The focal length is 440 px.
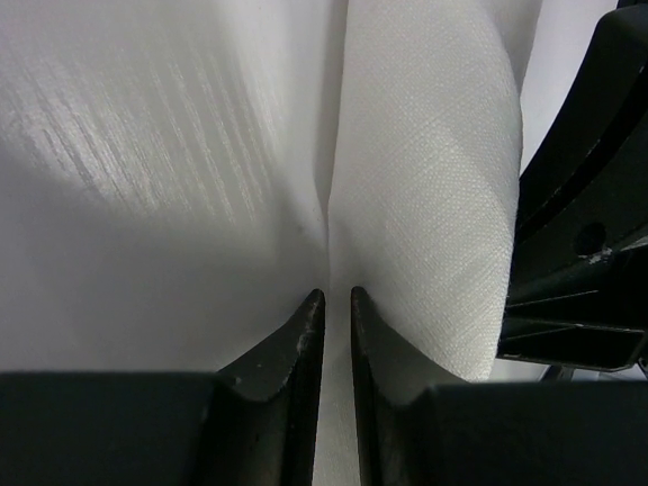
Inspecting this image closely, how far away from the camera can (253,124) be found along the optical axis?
0.114 meters

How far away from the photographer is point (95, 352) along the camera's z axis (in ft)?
0.330

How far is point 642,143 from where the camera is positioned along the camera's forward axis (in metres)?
0.097

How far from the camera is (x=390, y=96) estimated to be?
4.64 inches

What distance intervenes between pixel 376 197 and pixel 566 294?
7.0cm

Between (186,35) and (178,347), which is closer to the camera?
(186,35)

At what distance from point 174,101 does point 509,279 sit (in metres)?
0.101

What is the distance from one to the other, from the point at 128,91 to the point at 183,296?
5.0cm

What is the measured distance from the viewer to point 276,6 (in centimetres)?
10.9

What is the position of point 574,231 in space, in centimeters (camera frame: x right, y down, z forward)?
(6.6, -0.3, 11.4)

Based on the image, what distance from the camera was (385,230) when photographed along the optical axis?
12.4cm

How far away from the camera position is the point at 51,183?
85mm

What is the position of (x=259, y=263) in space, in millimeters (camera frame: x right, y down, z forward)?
(-19, 6, 129)

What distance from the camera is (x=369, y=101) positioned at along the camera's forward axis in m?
0.120

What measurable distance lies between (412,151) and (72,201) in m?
0.081

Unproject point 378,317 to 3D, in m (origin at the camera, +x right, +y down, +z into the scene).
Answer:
(0.014, 0.019, 0.113)

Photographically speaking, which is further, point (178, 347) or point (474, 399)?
point (178, 347)

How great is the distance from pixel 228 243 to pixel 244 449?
0.075m

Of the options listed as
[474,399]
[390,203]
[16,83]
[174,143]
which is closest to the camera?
[474,399]

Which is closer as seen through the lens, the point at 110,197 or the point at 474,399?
the point at 474,399

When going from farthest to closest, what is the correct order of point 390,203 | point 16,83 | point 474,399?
point 390,203 → point 16,83 → point 474,399

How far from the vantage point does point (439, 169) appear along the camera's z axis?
116 mm
